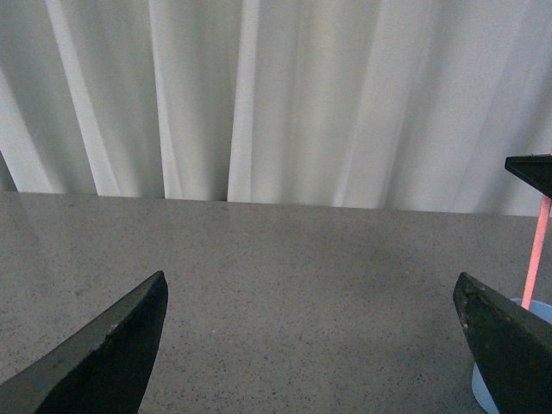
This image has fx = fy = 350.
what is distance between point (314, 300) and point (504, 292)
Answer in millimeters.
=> 276
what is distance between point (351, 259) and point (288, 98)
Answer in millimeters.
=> 273
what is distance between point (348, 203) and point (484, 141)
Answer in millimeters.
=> 257
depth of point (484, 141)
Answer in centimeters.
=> 59.2
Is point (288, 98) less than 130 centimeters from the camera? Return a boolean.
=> true
